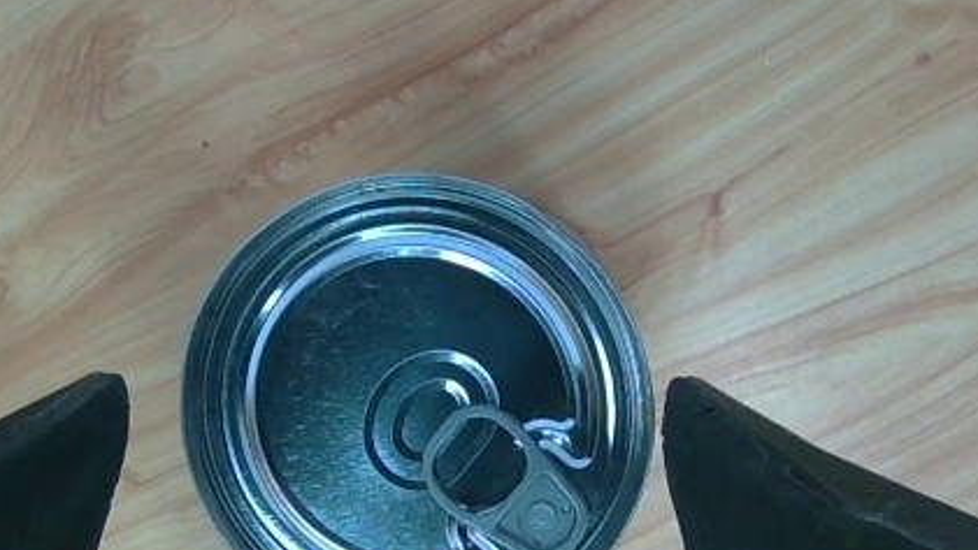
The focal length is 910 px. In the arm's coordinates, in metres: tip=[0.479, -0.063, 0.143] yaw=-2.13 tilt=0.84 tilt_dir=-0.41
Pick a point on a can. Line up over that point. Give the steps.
Can: pixel (419, 393)
Where the gripper would land: (404, 389)
Offset right in the picture ~ 0.003 m
Offset up in the picture ~ -0.001 m
Picture right, in the arm's axes = (cos(yaw), sin(yaw)) = (cos(-2.13), sin(-2.13)) = (-0.531, -0.848)
Picture up, in the arm's axes = (-sin(yaw), cos(yaw)) = (0.848, -0.531)
Move = offset right * picture right + offset up * picture up = 0.003 * (-0.531, -0.848) + (-0.001) * (0.848, -0.531) = (-0.002, -0.002) m
Goal = tip + move = (0.479, -0.063) + (-0.002, -0.002) = (0.477, -0.065) m
Distance to move = sqrt((-0.002)**2 + (-0.002)**2) = 0.003 m
Lined up to begin with (within 0.02 m)? 0.003 < 0.02, so yes
